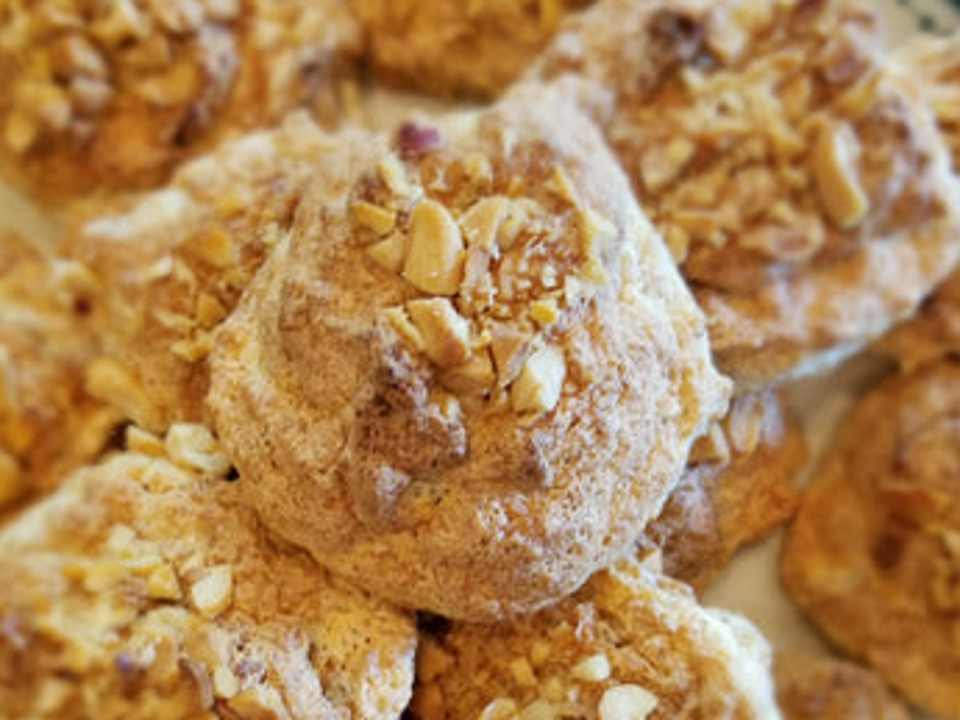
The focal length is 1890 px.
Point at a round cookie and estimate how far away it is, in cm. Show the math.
Position in the image: (466, 368)
Endpoints: (360, 579), (588, 123)
Apparent span = sqrt((588 - 360)^2 + (579 - 123)^2) = 510 px
True span: about 6.3 cm
Distance from the camera = focal length * true span / apparent span = 1890 * 6.3 / 510 = 23.3 cm
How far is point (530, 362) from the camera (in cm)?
22.6
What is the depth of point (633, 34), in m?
0.264
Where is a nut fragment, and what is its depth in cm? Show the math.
Position in the image: (838, 173)
Endpoints: (827, 120), (850, 226)
Apparent span = sqrt((850 - 827)^2 + (226 - 120)^2) = 108 px
True span: about 1.5 cm
Distance from the camera = focal length * true span / apparent span = 1890 * 1.5 / 108 = 26.2 cm
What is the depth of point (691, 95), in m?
0.263
